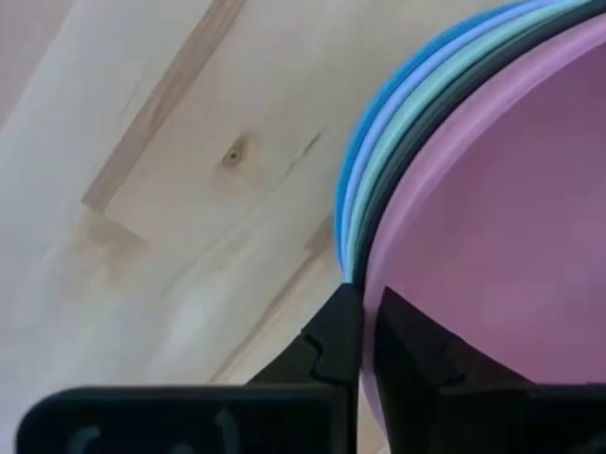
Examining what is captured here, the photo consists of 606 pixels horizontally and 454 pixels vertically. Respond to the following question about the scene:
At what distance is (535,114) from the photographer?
0.347 feet

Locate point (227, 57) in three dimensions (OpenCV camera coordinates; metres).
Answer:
(-0.035, -0.080, 0.196)

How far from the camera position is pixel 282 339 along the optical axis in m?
0.259

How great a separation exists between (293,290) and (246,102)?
110 millimetres

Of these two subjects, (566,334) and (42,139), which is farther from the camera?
(42,139)

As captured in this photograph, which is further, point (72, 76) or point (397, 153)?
point (72, 76)

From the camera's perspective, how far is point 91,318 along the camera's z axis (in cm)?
24.3

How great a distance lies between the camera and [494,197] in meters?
0.119

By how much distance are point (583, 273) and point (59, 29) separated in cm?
23.6

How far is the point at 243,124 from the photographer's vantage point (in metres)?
0.208

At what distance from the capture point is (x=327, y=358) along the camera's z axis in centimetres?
6.5

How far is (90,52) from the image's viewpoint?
0.627ft

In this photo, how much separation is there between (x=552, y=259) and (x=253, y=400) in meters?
0.135

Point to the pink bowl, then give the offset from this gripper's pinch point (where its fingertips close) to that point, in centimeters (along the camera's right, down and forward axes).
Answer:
(576,215), offset (7.4, -2.4, 2.0)

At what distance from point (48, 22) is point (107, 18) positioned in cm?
2.5

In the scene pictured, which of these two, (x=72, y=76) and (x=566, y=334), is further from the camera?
(x=72, y=76)

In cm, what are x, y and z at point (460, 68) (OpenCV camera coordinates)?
(3.8, -3.8, 9.5)

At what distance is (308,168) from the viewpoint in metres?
0.219
